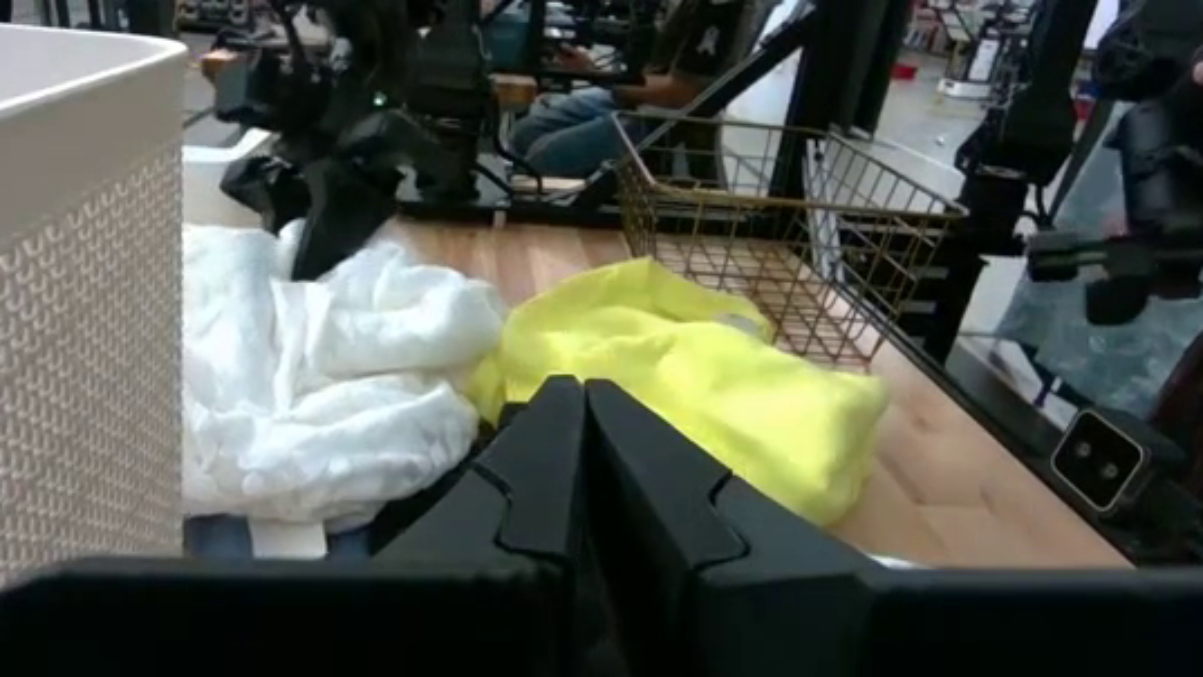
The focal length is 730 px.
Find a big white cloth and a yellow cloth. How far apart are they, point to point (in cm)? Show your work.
Big white cloth: at (330, 422), depth ≈ 34.2 cm
Yellow cloth: at (626, 326), depth ≈ 42.8 cm
Offset across the image ≈ 15.8 cm
Depth offset = 42.8 - 34.2 = 8.6 cm
Distance = √(offset across the image² + depth offset²) = √(15.8² + 8.6²) = 18.0 cm
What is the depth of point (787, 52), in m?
0.730
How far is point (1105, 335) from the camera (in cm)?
229.5
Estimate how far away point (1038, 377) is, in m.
2.530
